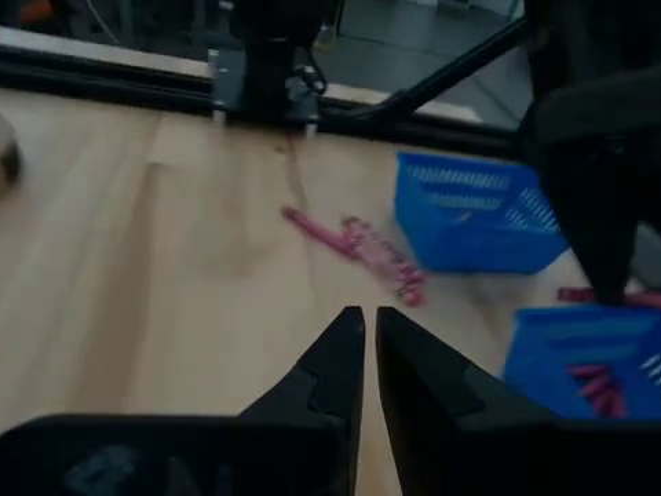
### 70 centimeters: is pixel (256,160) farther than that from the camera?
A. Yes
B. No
B

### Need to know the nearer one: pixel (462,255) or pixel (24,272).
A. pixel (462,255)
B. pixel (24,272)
B

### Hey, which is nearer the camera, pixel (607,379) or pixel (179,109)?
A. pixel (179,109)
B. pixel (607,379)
B

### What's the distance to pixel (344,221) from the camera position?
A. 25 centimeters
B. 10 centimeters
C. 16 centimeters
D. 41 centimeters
D

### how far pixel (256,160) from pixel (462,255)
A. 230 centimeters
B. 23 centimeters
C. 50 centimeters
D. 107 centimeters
B

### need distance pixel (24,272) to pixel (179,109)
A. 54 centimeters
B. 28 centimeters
B

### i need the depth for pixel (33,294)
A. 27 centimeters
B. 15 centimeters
A

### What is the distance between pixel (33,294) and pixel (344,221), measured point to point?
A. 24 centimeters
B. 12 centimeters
A

